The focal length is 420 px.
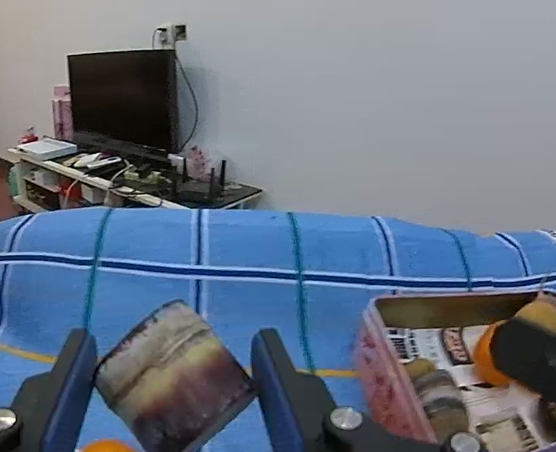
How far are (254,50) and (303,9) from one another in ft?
0.857

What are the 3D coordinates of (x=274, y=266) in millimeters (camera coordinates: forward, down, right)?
(321, 31, -2)

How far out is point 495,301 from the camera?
0.307m

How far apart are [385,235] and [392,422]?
173 mm

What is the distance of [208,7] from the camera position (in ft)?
5.042

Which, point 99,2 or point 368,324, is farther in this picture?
point 99,2

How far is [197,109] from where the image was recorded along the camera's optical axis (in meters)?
1.723

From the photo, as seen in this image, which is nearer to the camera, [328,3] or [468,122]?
[468,122]

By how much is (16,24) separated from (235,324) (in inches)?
123.96

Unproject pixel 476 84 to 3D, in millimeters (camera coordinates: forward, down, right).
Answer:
(1133, -423, 640)

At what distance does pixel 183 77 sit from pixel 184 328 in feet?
5.843

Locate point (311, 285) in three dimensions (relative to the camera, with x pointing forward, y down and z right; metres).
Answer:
(0.318, 0.045, 0.027)

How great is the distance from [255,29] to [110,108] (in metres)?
0.814

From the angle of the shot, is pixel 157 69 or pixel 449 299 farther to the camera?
pixel 157 69

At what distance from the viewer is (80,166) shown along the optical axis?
176.4cm

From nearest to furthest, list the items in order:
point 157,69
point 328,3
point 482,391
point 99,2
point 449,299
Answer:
point 482,391 < point 449,299 < point 328,3 < point 157,69 < point 99,2

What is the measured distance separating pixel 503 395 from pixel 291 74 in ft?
4.507

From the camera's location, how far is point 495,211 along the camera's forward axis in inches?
47.65

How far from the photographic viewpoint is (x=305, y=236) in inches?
13.35

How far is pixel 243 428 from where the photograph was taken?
0.220 m

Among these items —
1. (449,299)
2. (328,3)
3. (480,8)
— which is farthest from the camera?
(328,3)

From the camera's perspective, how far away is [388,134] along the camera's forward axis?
1339 mm

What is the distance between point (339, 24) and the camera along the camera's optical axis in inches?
51.28
